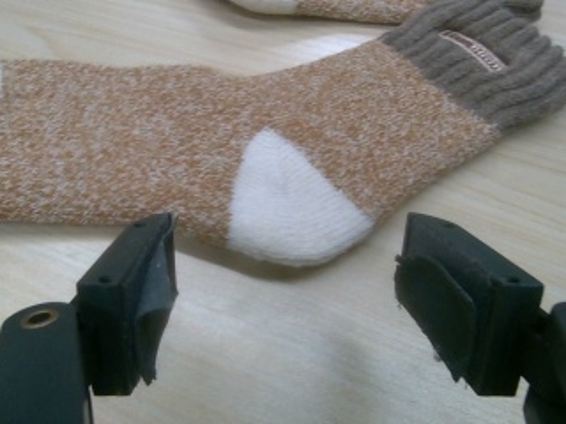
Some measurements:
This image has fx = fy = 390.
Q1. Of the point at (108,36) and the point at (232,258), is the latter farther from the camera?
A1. no

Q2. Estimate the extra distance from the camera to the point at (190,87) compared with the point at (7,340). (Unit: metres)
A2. approximately 0.131m

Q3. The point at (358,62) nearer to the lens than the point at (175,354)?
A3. no

